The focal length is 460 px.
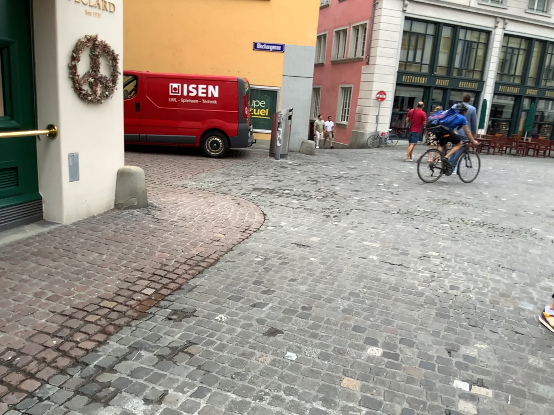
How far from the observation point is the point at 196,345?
8.98 feet

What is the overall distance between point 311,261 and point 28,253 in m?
2.48

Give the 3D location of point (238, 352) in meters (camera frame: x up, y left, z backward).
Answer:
(-0.84, 0.20, -2.68)

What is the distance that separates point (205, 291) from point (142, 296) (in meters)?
0.46

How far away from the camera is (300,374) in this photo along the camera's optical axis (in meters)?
2.48

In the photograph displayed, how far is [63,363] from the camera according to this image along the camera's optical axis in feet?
8.22

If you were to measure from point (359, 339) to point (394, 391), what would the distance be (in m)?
0.53

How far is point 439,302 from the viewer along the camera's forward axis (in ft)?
11.4

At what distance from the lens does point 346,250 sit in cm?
457

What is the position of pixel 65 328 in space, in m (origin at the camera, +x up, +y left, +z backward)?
(-0.75, 1.29, -2.86)

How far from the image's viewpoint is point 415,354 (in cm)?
273

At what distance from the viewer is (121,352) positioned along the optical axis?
8.63 feet

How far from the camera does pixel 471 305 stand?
136 inches

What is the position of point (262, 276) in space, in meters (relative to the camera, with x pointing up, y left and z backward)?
(-0.58, 0.09, -3.84)

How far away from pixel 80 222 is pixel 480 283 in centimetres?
396

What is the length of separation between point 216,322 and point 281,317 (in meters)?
0.44

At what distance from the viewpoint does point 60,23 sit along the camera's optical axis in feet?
14.3

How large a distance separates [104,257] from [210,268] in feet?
3.06
